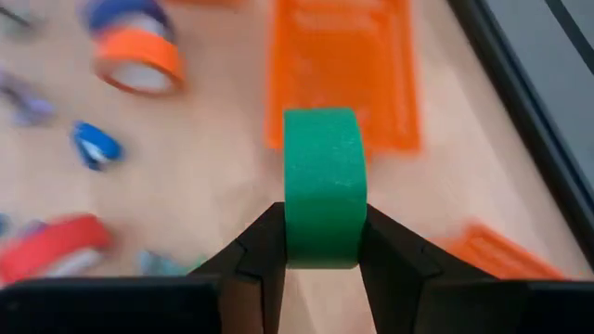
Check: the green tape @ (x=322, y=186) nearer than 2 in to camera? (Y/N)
N
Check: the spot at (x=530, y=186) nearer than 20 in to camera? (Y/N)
Y
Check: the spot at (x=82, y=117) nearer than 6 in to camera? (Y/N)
N
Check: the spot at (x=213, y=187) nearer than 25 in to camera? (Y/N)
Y
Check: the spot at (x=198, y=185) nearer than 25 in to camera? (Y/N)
Y
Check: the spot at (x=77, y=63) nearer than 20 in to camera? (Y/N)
Y
